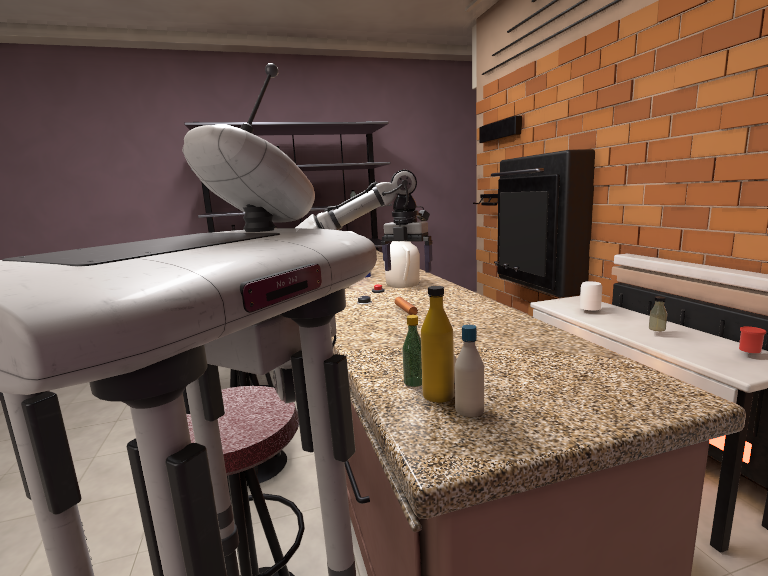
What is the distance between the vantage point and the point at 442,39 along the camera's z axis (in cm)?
450.0

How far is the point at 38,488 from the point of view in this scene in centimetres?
58.7

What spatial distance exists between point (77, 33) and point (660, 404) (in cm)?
501.1

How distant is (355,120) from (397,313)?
3.538m

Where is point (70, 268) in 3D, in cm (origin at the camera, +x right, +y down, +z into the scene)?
(-30.3, -1.9, 40.6)

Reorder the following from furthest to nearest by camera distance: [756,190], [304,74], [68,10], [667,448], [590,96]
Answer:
[304,74], [68,10], [590,96], [756,190], [667,448]

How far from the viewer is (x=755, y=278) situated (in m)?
1.871

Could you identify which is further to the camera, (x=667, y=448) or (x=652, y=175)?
(x=652, y=175)

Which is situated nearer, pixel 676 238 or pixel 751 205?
pixel 751 205

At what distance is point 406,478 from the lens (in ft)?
2.718

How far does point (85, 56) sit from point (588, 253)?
15.676 feet

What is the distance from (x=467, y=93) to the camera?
5099 mm

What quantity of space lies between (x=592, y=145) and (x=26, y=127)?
4914 mm

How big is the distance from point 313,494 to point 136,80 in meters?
4.202

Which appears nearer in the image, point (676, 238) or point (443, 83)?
point (676, 238)

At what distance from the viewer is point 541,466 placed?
84.5 cm

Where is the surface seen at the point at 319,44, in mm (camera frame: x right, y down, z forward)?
(-659, -2489, 4292)

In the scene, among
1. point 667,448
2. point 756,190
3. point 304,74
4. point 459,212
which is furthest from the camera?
point 459,212

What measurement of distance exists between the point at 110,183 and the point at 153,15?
1.629 m

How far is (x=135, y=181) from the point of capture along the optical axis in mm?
4282

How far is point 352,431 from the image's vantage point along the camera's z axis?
67.6 centimetres

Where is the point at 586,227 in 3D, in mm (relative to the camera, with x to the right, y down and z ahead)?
(1386, -414, 2875)

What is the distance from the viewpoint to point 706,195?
2.129m
